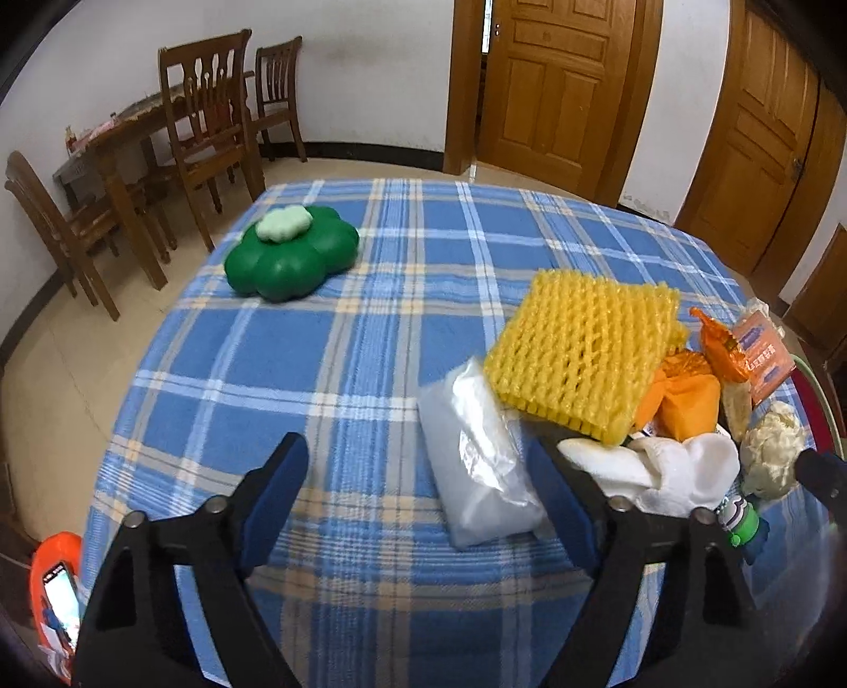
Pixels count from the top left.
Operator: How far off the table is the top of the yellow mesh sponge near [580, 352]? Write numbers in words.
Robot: six centimetres
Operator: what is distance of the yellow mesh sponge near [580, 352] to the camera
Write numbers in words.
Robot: twelve centimetres
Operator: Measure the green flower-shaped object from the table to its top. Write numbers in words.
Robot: three centimetres
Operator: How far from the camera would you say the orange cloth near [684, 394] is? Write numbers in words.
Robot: eleven centimetres
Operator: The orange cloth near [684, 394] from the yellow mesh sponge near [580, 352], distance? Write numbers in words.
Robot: six centimetres
